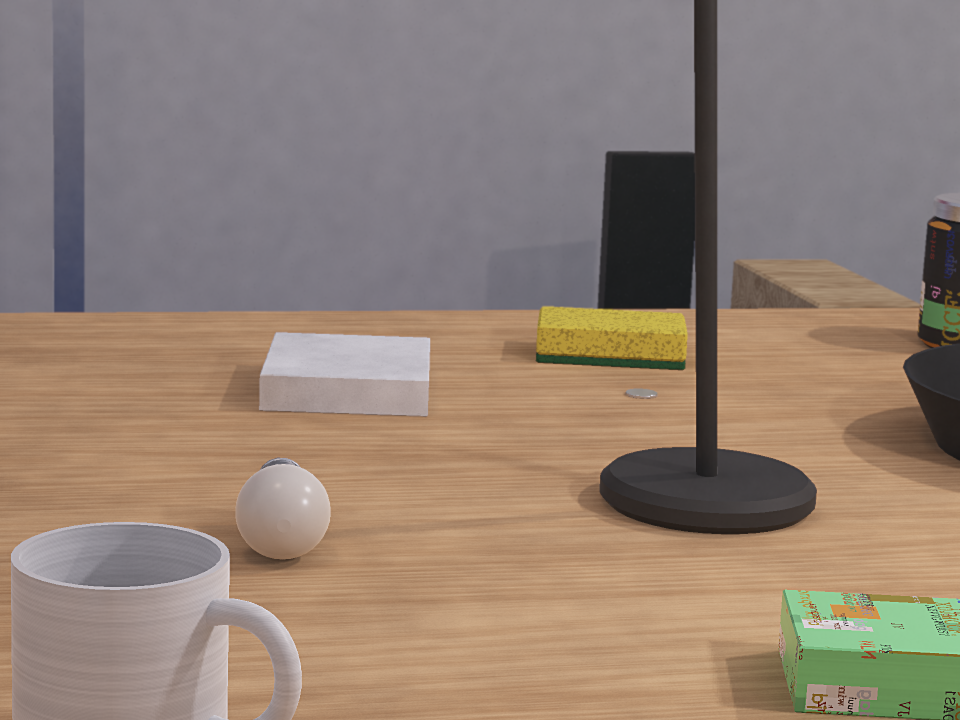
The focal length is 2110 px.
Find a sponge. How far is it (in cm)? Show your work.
Position in the image: (611, 338)
Edges: (537, 334), (686, 342)
Span in the image = sqrt((686 - 537)**2 + (342 - 334)**2) = 149 px
Real span ~ 10.6 cm
Depth = focal length * real span / span in the image = 2110 * 10.6 / 149 = 150.1 cm
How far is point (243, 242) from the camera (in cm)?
473.0
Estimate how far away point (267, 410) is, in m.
1.331
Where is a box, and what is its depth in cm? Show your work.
Position in the image: (346, 375)
Edges: (261, 371), (428, 377)
Span in the image = sqrt((428 - 261)**2 + (377 - 371)**2) = 167 px
Real span ~ 10.6 cm
Depth = focal length * real span / span in the image = 2110 * 10.6 / 167 = 133.9 cm
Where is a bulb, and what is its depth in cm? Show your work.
Position in the image: (282, 510)
Edges: (249, 545), (316, 478)
Span in the image = sqrt((316 - 249)**2 + (545 - 478)**2) = 95 px
Real span ~ 4.6 cm
Depth = focal length * real span / span in the image = 2110 * 4.6 / 95 = 102.2 cm
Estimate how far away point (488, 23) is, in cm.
455.6
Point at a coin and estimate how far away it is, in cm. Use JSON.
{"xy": [641, 393], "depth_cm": 141.1}
